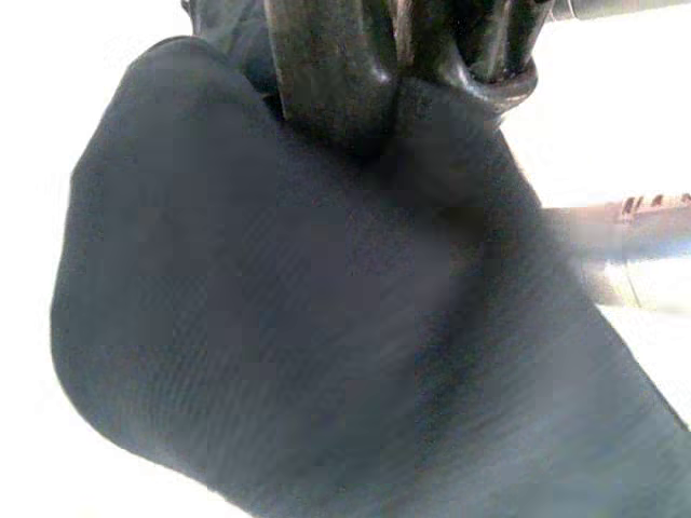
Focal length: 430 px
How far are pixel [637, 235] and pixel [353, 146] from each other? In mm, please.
281 mm.
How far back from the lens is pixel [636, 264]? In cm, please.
27.4 cm.
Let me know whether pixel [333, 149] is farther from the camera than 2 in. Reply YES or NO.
YES.
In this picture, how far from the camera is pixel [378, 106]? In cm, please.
5.8 cm.
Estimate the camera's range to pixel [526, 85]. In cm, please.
6.7 cm.
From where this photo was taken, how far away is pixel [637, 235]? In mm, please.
275 mm.
